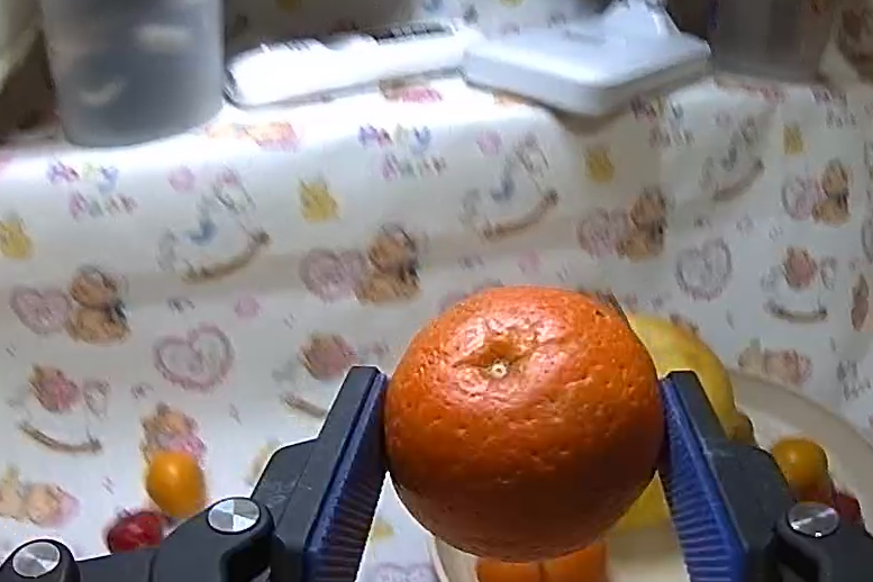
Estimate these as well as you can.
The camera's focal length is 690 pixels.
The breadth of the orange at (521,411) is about 1.8 inches.
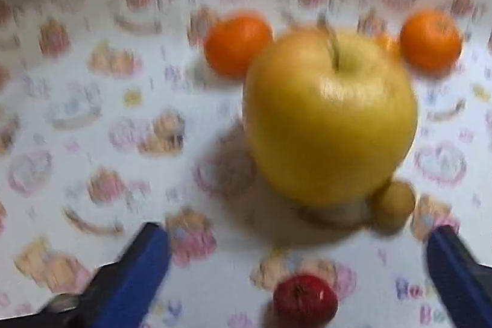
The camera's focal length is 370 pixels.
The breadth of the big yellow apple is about 3.1 inches.
